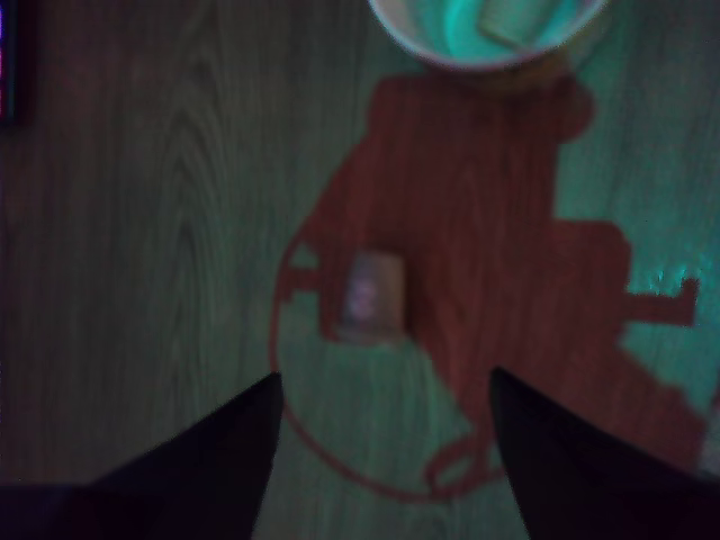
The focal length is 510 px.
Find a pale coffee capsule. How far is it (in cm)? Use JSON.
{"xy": [369, 296], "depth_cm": 23.7}
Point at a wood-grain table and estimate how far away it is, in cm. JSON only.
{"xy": [135, 225], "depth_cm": 32.5}
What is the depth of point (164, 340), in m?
0.328
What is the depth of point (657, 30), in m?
0.199
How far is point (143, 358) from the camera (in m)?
0.338
